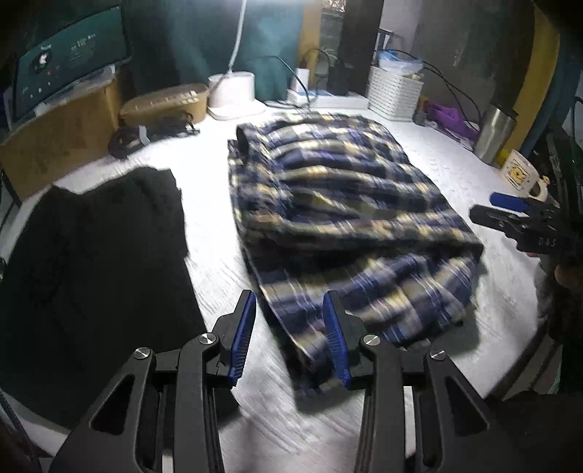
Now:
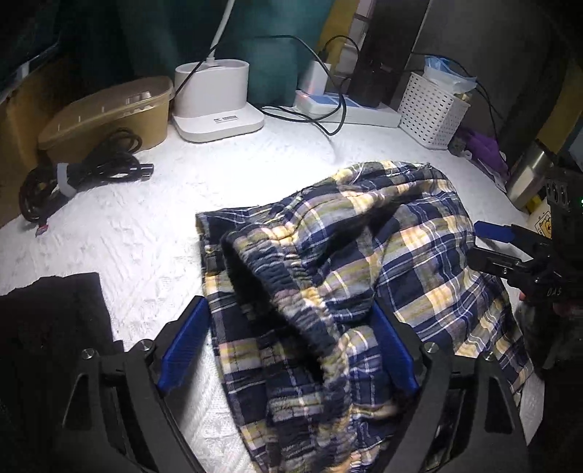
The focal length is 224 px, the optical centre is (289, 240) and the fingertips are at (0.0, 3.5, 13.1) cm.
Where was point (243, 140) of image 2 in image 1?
[252, 119]
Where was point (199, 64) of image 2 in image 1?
[223, 75]
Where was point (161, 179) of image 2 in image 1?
[204, 137]
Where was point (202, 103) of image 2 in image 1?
[226, 99]
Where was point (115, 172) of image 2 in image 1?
[178, 132]
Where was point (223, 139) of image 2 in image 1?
[240, 118]
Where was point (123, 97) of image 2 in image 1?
[178, 93]
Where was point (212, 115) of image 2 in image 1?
[233, 106]
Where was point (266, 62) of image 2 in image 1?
[265, 73]
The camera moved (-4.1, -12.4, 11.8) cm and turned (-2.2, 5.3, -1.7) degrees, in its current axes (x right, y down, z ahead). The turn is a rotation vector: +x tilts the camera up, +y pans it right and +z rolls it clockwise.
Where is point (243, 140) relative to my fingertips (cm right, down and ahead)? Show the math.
Same point in image 1: (252, 119)
Lens distortion: too large to triangulate
Depth by eye ≈ 21.7 cm
Right of the camera ≈ -4.9 cm
Down from the camera ≈ -10.5 cm
Offset = (right, down, depth) - fingertips = (-4.9, -10.5, 21.7) - (0.0, 3.5, 13.1) = (-4.9, -14.0, 8.6) cm
If I closed now, would that point be between the fingertips? no
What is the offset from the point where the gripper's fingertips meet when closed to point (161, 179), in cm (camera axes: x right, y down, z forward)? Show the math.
Same point in image 1: (204, 137)
Lens distortion: too large to triangulate
Depth by eye ≈ 16.3 cm
Right of the camera ≈ -10.9 cm
Down from the camera ≈ -5.1 cm
Offset = (right, down, depth) - fingertips = (-10.9, -5.1, 16.3) - (0.0, 3.5, 13.1) = (-10.9, -8.6, 3.2) cm
If I closed now, would that point be between the fingertips? no
